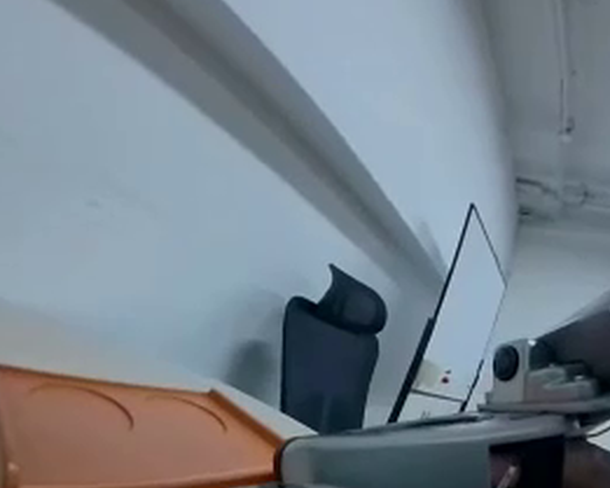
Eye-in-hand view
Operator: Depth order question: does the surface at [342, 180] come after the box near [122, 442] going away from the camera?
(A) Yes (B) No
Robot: (A)
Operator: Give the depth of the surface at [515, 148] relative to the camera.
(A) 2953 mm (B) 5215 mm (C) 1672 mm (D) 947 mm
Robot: (A)
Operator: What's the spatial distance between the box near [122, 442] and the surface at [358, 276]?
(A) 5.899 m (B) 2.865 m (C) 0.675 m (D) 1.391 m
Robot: (D)
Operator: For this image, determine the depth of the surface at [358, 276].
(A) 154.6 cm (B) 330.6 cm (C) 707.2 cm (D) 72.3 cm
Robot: (A)
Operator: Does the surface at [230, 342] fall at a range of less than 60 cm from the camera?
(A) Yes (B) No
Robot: (B)
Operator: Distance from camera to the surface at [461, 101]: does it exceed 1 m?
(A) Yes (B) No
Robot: (A)
